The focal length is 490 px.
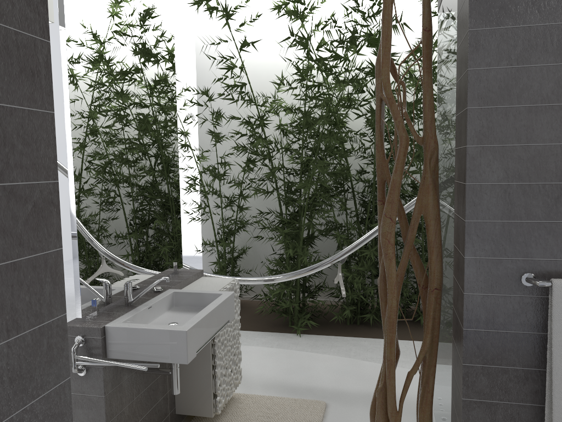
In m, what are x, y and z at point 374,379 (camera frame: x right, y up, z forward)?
(0.67, -1.21, 3.50)

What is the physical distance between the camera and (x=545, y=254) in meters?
1.70

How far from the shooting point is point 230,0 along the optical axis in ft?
19.8

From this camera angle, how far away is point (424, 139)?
187 cm

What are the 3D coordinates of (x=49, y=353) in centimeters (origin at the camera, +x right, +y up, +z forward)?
(-44, -27, 94)

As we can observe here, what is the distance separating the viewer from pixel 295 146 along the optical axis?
602 cm

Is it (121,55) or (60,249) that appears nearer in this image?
(60,249)

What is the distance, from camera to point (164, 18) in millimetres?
2988

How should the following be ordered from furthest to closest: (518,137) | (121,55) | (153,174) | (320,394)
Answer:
(320,394), (153,174), (121,55), (518,137)

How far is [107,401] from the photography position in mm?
2174

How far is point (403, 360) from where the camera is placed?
4202mm

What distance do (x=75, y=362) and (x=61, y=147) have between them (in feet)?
25.3

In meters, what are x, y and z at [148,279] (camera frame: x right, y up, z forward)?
(-0.76, -0.40, 2.80)

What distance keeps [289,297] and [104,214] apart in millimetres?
3160

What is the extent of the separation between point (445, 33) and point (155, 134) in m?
1.68

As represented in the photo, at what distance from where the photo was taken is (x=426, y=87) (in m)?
1.85

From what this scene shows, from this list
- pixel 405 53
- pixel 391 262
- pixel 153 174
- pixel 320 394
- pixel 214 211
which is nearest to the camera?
pixel 391 262

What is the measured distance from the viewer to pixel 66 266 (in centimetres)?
849

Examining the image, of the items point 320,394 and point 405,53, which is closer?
point 320,394

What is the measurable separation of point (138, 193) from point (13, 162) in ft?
6.12

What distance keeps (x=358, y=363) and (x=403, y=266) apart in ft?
6.84

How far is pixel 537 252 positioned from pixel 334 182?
3556 millimetres

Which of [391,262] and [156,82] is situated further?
[156,82]
